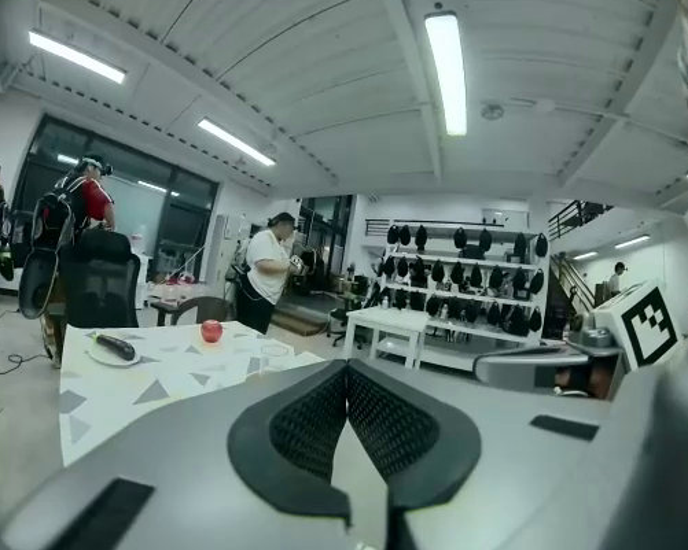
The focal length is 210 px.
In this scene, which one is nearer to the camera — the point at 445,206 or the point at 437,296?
the point at 437,296

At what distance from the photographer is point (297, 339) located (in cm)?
304.5

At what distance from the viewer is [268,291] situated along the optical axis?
5.611 ft

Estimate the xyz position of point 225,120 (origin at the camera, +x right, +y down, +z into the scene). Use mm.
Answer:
(-1632, -2107, 2165)

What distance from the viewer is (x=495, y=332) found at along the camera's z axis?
2140mm

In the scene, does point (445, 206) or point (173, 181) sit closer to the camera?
point (173, 181)

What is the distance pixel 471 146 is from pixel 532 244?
151.3cm

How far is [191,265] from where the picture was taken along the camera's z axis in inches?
141.84

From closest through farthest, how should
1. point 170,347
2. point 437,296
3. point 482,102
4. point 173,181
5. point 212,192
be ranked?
1. point 170,347
2. point 482,102
3. point 437,296
4. point 173,181
5. point 212,192

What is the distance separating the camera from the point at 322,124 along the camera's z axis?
224.4cm

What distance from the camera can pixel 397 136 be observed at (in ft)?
7.60

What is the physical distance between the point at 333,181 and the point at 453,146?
2.26 metres

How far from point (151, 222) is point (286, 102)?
305.1 centimetres

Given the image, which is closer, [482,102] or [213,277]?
[482,102]

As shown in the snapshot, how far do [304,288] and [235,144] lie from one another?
14.543ft

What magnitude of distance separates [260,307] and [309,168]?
251.6cm

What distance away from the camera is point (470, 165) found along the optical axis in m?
2.58

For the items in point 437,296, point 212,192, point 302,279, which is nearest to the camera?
point 437,296

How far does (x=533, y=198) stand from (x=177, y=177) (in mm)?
6001

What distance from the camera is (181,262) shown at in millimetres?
3406

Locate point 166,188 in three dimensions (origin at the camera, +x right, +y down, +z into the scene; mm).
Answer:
(-3210, -1512, 2864)

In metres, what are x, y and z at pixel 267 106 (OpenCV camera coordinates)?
(-0.929, -2.012, 1.940)

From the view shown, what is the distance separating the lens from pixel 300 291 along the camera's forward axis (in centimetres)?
606.5
